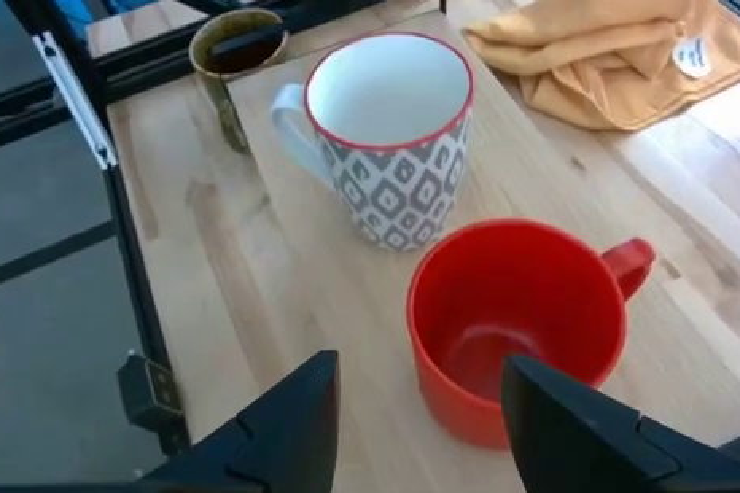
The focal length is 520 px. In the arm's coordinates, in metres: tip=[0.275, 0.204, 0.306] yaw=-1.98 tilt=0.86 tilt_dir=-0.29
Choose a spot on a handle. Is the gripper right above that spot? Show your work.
Handle: at (629, 260)
Where the gripper would land: (455, 486)
Offset right in the picture ≈ 0.083 m
Offset up in the picture ≈ 0.082 m
Picture right, in the arm's axes = (cos(yaw), sin(yaw)) = (cos(-1.98), sin(-1.98)) = (-0.398, -0.917)
Picture up, in the arm's axes = (-sin(yaw), cos(yaw)) = (0.917, -0.398)
Move = offset right * picture right + offset up * picture up = 0.083 * (-0.398, -0.917) + 0.082 * (0.917, -0.398) = (0.042, -0.109) m
Goal = tip + move = (0.275, 0.204) + (0.042, -0.109) = (0.317, 0.095) m
Length of the move = sqrt(0.042^2 + (-0.109)^2) = 0.117 m
Lined up (within 0.02 m)? 0.117 >= 0.02, so no
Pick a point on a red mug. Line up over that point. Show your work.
Red mug: at (516, 291)
Where the gripper would land: (455, 486)
Offset right in the picture ≈ 0.036 m
Offset up in the picture ≈ 0.084 m
Picture right, in the arm's axes = (cos(yaw), sin(yaw)) = (cos(-1.98), sin(-1.98)) = (-0.398, -0.917)
Picture up, in the arm's axes = (-sin(yaw), cos(yaw)) = (0.917, -0.398)
Move = offset right * picture right + offset up * picture up = 0.036 * (-0.398, -0.917) + 0.084 * (0.917, -0.398) = (0.063, -0.066) m
Goal = tip + move = (0.275, 0.204) + (0.063, -0.066) = (0.338, 0.138) m
Length of the move = sqrt(0.063^2 + (-0.066)^2) = 0.091 m
Already lined up (within 0.02 m)? 0.091 >= 0.02, so no
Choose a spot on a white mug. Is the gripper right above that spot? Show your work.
White mug: at (381, 97)
Where the gripper would land: (455, 486)
Offset right in the picture ≈ -0.025 m
Offset up in the picture ≈ 0.178 m
Picture right, in the arm's axes = (cos(yaw), sin(yaw)) = (cos(-1.98), sin(-1.98)) = (-0.398, -0.917)
Picture up, in the arm's axes = (-sin(yaw), cos(yaw)) = (0.917, -0.398)
Move = offset right * picture right + offset up * picture up = -0.025 * (-0.398, -0.917) + 0.178 * (0.917, -0.398) = (0.173, -0.048) m
Goal = tip + move = (0.275, 0.204) + (0.173, -0.048) = (0.448, 0.156) m
Length of the move = sqrt(0.173^2 + (-0.048)^2) = 0.180 m
Lined up (within 0.02 m)? 0.180 >= 0.02, so no
